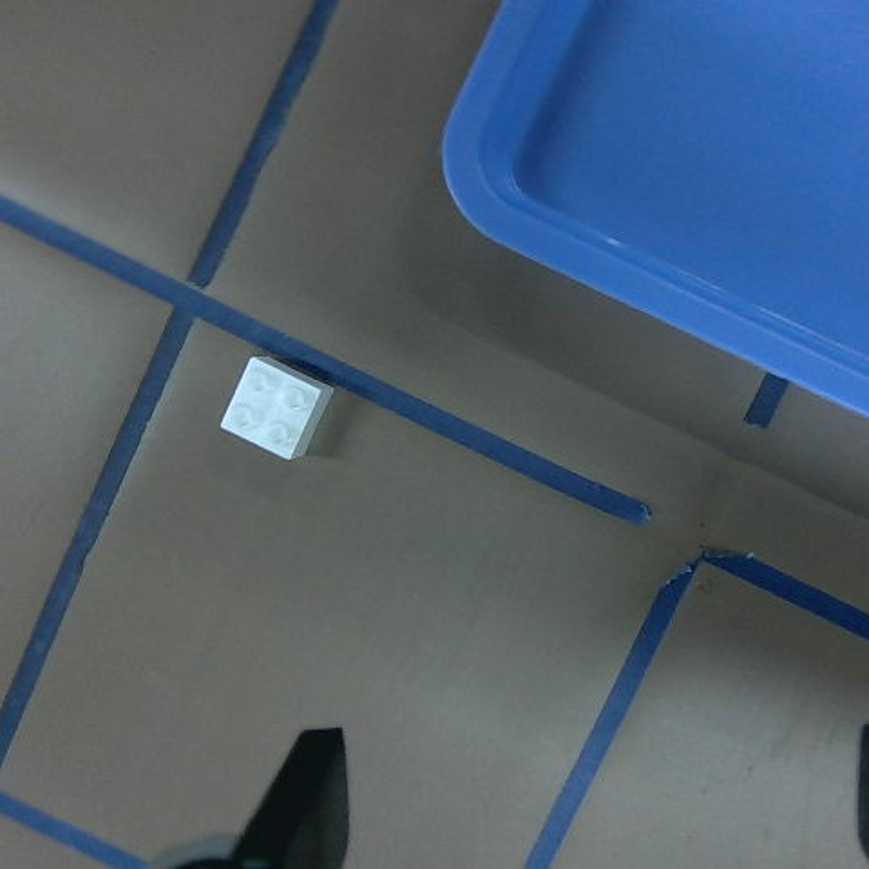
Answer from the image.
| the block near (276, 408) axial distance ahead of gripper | 164 mm |
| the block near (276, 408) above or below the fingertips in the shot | Above |
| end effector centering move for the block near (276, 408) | Left 113 mm, then up 52 mm |
